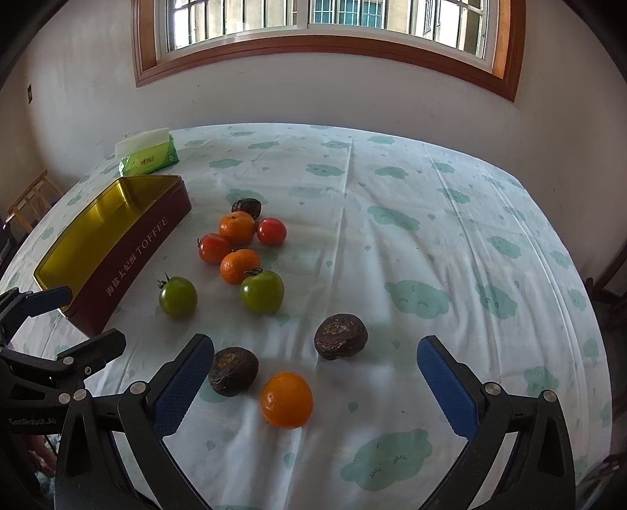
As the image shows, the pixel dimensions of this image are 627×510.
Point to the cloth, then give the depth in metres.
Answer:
(431,235), 0.283 metres

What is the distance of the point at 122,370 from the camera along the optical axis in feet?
0.506

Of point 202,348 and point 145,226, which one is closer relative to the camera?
point 202,348

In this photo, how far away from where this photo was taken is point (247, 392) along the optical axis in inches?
6.28

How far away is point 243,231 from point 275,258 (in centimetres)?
4.5

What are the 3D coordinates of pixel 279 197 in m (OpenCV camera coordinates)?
(-0.049, -0.095, 0.324)

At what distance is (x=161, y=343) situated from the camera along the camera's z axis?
0.586ft

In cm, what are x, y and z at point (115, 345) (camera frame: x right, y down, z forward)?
(-12.4, 5.0, 10.6)

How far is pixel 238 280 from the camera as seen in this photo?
20.4cm

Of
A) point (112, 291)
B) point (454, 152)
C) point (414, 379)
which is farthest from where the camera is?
point (454, 152)

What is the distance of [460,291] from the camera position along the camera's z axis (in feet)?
0.744

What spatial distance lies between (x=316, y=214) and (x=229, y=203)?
125 mm

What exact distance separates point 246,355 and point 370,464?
0.397 feet

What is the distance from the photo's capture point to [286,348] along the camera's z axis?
7.33 inches

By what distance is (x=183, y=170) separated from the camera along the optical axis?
39.8 cm

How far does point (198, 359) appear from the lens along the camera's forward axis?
9.2 centimetres

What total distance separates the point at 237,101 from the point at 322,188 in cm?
69.5
